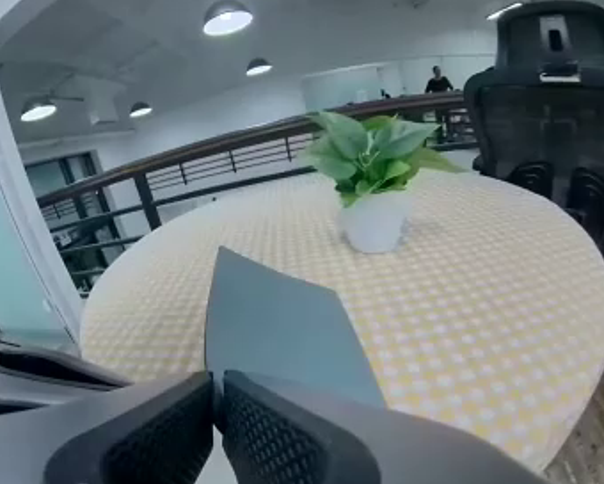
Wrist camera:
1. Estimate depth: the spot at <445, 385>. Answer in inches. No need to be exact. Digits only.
8
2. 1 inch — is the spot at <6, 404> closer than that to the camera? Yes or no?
no
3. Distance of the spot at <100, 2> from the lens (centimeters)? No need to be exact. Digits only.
222
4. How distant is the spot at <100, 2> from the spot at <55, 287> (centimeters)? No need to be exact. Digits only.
397
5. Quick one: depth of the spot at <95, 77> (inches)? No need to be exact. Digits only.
132
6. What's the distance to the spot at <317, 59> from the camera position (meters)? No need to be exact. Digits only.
5.33
